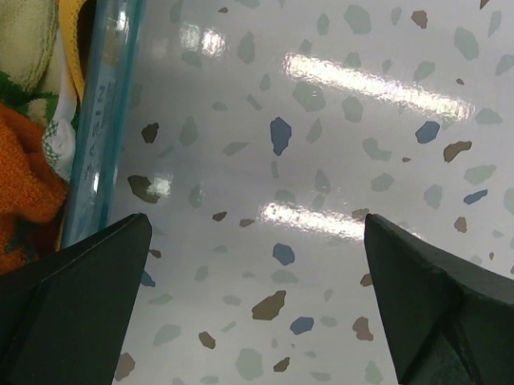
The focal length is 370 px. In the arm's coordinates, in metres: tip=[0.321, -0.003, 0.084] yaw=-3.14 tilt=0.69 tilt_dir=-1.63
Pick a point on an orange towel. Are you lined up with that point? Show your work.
Orange towel: pixel (15, 195)
Spot straight below the gripper: (254, 182)
Error right in the picture ≈ -0.079 m
Error up in the picture ≈ 0.016 m, after correcting for the viewing angle (in raw pixels, the point is below the landing spot)
Picture right, in the arm's axes = (cos(yaw), sin(yaw)) = (cos(-3.14), sin(-3.14)) = (-1.000, -0.002)
Picture up, in the arm's axes = (-sin(yaw), cos(yaw)) = (0.002, -1.000)
Move = error right · picture right + error up · picture up = -0.079 · (-1.000, -0.002) + 0.016 · (0.002, -1.000) = (0.079, -0.016) m
Goal = tip + move = (0.321, -0.003) + (0.079, -0.016) = (0.400, -0.019) m
Distance to move = √(0.079² + (-0.016)²) = 0.081 m
Lined up (within 0.02 m)? 0.081 ≥ 0.02, so no
